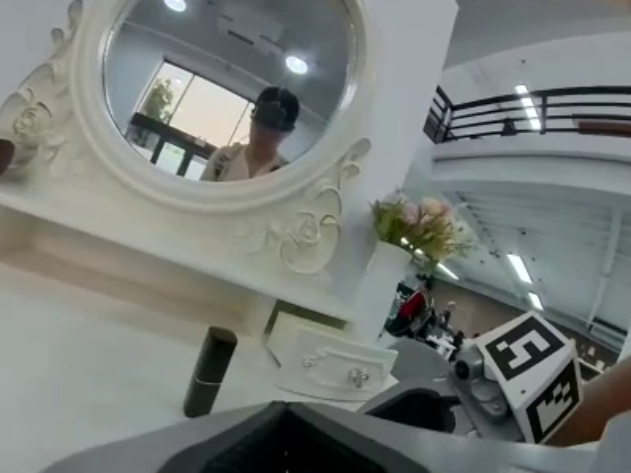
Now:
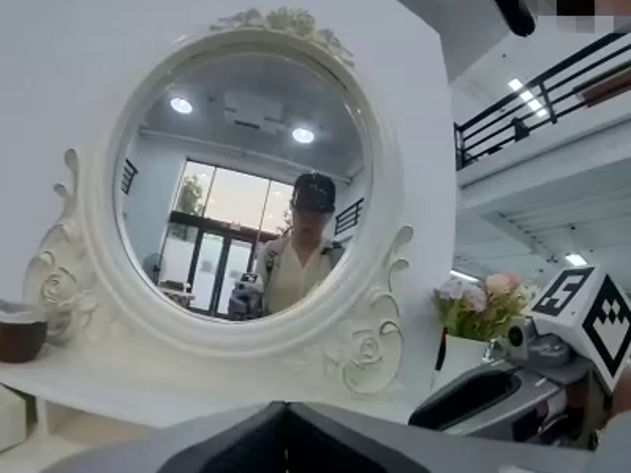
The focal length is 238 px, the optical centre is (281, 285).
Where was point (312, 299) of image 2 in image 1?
[267, 173]
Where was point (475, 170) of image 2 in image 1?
[452, 148]
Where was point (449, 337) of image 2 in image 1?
[380, 243]
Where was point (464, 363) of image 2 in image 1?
[387, 268]
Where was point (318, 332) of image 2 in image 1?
[267, 203]
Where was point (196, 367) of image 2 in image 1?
[149, 213]
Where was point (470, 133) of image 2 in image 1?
[460, 115]
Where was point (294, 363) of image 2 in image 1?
[240, 227]
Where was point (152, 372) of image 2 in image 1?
[106, 212]
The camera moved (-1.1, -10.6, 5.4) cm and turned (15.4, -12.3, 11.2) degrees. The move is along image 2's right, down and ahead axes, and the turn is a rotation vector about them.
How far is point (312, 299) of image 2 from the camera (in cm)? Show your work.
In image 1: (267, 173)
Lens distortion: too large to triangulate
Depth by eye ~ 36.6 cm
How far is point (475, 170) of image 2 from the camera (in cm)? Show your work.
In image 1: (452, 148)
Lens distortion: too large to triangulate
Depth by eye ~ 206.3 cm
